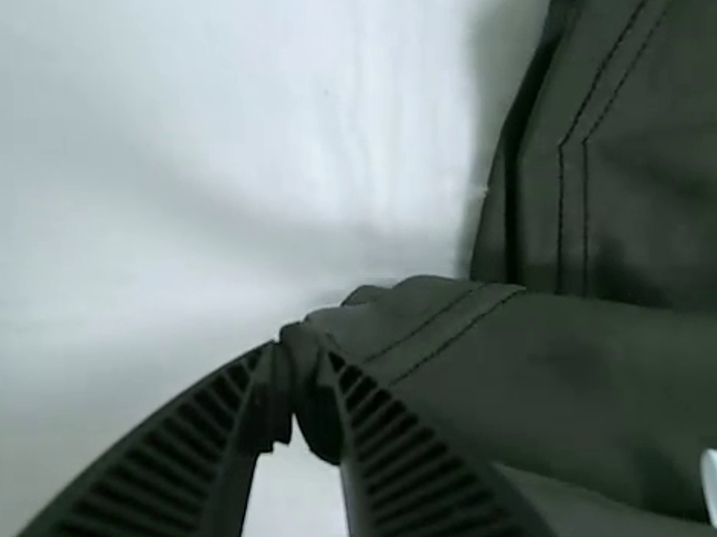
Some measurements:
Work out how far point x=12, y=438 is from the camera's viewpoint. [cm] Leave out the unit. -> 19.6
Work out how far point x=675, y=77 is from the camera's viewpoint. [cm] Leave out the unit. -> 14.9
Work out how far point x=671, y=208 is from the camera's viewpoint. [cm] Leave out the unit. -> 16.0
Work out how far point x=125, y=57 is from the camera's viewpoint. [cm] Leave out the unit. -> 15.9
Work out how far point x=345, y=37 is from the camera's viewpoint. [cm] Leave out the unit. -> 15.8
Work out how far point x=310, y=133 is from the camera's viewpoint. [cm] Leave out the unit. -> 16.6
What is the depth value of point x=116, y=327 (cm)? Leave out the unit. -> 18.4
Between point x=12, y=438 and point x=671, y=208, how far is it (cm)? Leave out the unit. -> 18.6
